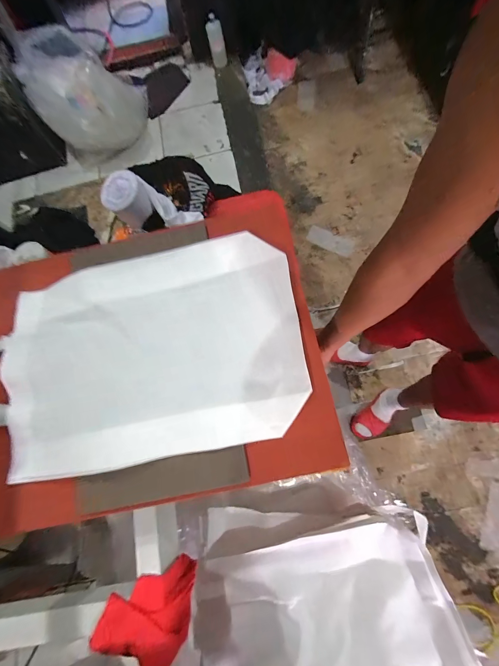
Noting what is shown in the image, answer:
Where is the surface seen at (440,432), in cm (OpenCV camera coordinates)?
(81.8, 42.6, 113.1)

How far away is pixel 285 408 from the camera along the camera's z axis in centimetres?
34.4

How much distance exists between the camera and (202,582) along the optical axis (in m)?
0.523

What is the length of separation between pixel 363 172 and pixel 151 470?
5.933ft

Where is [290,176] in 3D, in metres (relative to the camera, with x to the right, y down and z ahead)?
(0.245, -0.931, 1.563)

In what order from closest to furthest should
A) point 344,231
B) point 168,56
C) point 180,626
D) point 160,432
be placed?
1. point 160,432
2. point 180,626
3. point 344,231
4. point 168,56

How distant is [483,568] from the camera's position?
1010mm

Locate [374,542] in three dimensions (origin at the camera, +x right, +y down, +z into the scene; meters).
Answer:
(0.222, 0.372, 0.469)

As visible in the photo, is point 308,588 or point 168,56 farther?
point 168,56

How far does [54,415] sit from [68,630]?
1.058ft

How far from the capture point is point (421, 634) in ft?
1.436

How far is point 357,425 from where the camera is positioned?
117.0cm

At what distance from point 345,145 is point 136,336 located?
1.840 m

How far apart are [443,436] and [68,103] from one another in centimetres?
226.7

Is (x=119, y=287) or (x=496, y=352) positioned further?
(x=496, y=352)

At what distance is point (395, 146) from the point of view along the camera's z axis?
158.5 centimetres

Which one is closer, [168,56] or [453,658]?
[453,658]

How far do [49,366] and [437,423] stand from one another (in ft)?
4.593

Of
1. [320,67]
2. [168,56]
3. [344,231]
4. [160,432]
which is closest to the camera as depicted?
[160,432]

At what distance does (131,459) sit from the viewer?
1.095ft

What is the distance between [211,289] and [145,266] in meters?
0.106

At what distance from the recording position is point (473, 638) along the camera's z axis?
3.094 ft

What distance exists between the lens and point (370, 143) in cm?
158.8
